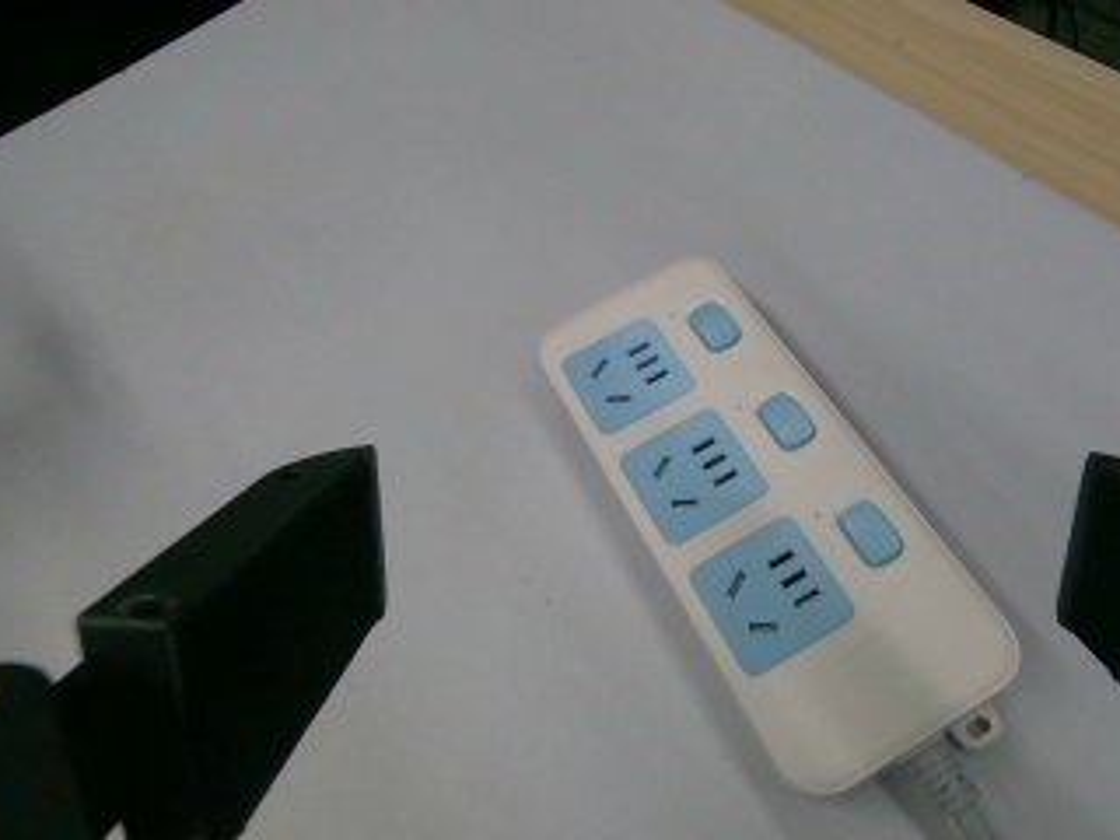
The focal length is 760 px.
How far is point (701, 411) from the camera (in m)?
0.24
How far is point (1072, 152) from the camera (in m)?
0.32
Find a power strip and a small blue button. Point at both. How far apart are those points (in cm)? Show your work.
Power strip: at (859, 638), depth ≈ 19.8 cm
Small blue button: at (869, 530), depth ≈ 21.0 cm
Gap across the image ≈ 2.7 cm
Depth gap = 21.0 - 19.8 = 1.2 cm
Straight-line distance = √(gap across the image² + depth gap²) = √(2.7² + 1.2²) = 3.0 cm
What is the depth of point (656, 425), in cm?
23.6
